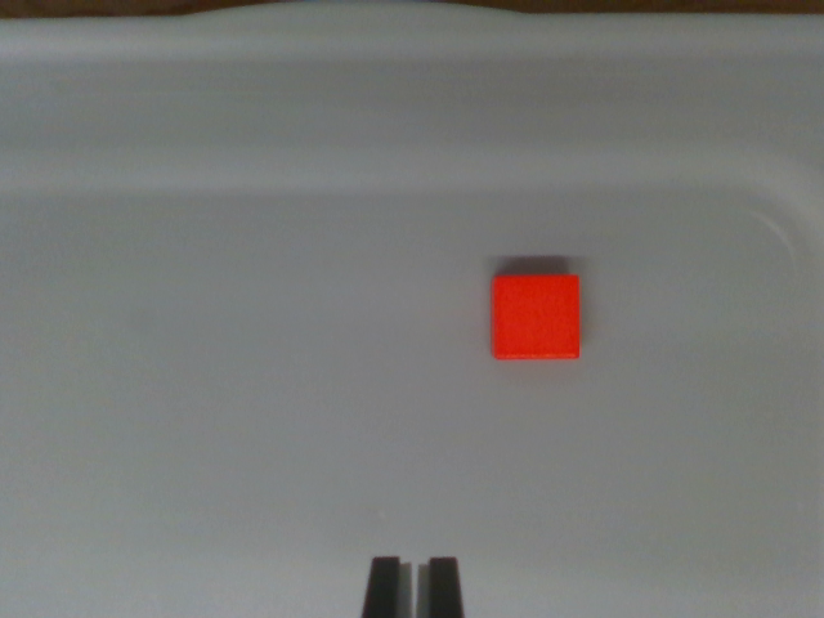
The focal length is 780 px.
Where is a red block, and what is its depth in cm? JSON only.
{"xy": [536, 308], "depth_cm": 41.5}
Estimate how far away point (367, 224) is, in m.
0.43
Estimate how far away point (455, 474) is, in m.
0.43
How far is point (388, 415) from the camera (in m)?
0.43
